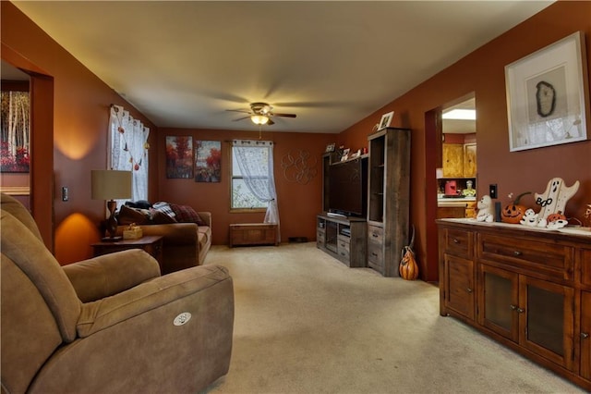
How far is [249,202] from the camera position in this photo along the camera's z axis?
21.3 feet

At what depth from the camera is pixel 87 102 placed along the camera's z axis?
10.4 ft

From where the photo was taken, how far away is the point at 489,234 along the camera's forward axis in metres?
2.17

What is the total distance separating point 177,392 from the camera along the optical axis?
54.4 inches

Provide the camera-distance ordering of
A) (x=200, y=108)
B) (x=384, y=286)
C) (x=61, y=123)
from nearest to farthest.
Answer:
1. (x=61, y=123)
2. (x=384, y=286)
3. (x=200, y=108)

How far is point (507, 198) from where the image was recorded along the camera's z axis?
2518 millimetres

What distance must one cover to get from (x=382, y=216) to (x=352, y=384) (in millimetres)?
2803

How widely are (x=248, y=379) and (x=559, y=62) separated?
2877 millimetres

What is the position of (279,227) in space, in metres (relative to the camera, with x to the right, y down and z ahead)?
(-0.34, 0.66, 6.40)

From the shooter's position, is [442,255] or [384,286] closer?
[442,255]

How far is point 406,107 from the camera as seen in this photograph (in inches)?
159

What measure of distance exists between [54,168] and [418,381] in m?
3.22

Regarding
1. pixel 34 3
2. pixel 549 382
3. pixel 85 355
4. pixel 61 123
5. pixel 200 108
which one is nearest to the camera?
pixel 85 355

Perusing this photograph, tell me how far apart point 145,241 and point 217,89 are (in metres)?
2.07

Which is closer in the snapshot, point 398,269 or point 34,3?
point 34,3

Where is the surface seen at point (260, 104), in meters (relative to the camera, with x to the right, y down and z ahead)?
(-0.50, -1.32, 4.32)

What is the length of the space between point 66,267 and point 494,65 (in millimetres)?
3459

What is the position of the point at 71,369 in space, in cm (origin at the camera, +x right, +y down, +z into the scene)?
(-77, 59, 103)

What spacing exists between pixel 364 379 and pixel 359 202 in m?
3.12

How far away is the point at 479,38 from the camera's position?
8.54 feet

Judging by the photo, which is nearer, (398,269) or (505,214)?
(505,214)

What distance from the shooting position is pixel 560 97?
2.06 m

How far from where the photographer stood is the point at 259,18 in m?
2.28
